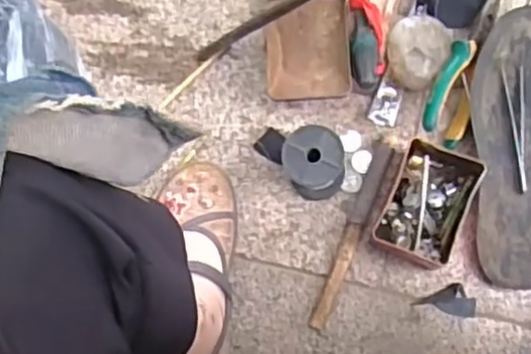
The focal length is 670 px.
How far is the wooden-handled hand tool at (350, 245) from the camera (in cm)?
71.5
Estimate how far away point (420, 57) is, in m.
0.684
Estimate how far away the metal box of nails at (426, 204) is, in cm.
69.5
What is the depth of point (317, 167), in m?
0.655
